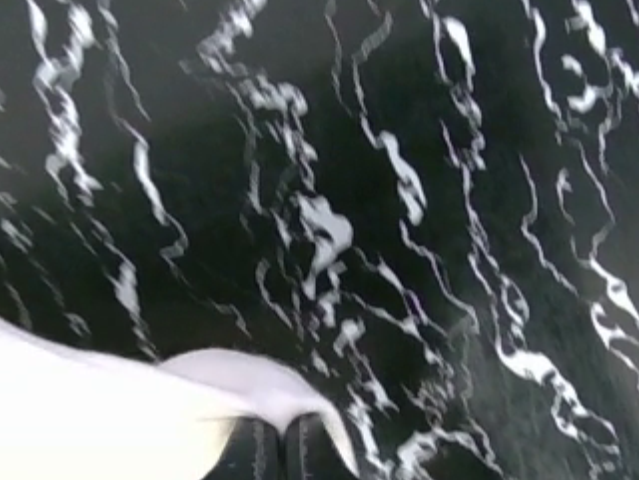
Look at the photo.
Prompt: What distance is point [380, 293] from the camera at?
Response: about 0.455 metres

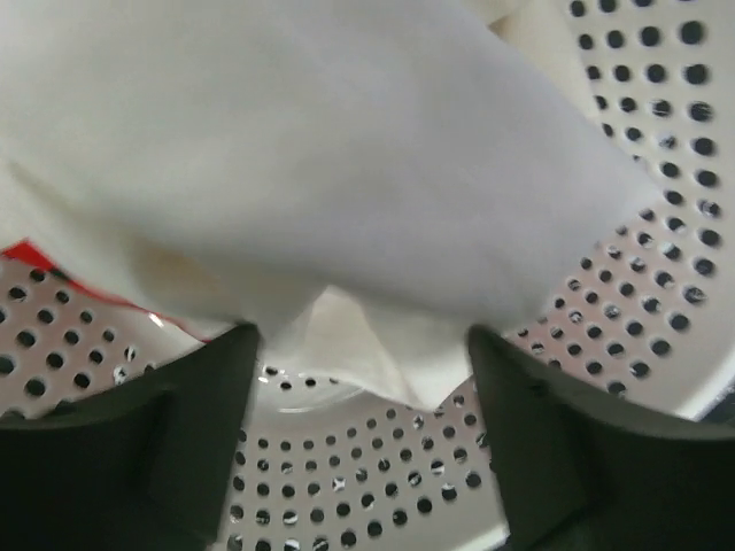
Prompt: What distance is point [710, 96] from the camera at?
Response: about 0.124 metres

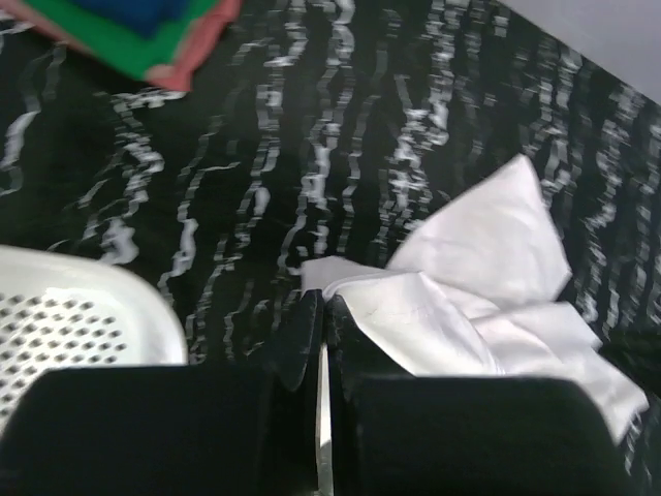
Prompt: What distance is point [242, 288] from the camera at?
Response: about 0.380 metres

